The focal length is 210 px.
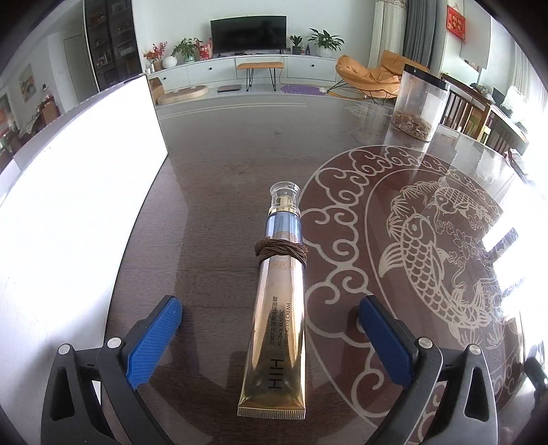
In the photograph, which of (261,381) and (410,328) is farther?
(410,328)

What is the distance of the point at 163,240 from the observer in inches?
5.52

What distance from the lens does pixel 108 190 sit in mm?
113

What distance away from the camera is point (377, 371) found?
0.288 feet

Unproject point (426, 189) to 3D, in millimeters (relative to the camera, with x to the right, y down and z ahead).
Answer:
(169, -52, 175)

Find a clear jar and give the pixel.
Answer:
[420, 103]

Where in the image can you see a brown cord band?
(279, 252)

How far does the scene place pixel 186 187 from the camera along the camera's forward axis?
0.173 m

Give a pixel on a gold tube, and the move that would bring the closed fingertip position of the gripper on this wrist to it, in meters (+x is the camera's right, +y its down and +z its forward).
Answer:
(274, 342), offset (0.002, 0.003, -0.062)

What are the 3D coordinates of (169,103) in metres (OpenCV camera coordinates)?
(-1.116, -1.497, 1.824)

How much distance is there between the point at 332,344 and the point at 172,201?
0.522 feet

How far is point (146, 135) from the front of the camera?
0.155 m

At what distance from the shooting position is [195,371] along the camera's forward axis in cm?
9.1

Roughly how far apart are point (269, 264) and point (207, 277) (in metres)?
0.045

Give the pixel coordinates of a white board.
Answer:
[79,192]

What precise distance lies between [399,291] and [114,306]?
189 millimetres

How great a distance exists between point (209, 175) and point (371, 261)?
0.151 m

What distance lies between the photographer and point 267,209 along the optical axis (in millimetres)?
155

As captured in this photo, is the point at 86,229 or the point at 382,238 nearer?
the point at 86,229

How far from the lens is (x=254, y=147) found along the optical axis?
0.208 metres

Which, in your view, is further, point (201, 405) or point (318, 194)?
point (318, 194)
